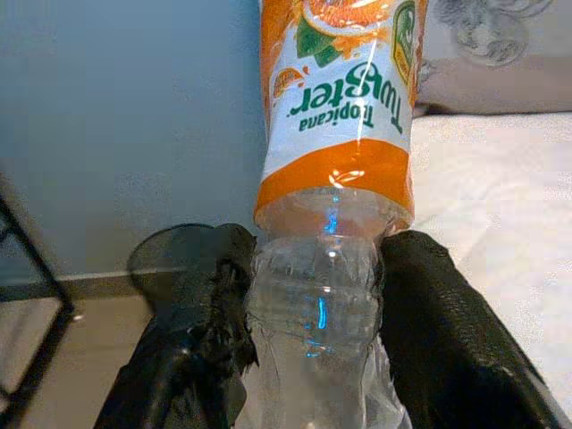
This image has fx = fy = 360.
Looking at point x=265, y=271 and point x=18, y=384, the one further back is point x=18, y=384.
Relative to the camera, point x=498, y=80 is deeper than point x=372, y=206 by 0.439 m.
As for point x=195, y=199 and point x=284, y=270, the farther away is point x=195, y=199.
In this image, the depth of point x=278, y=12 is roughly 0.103 m.
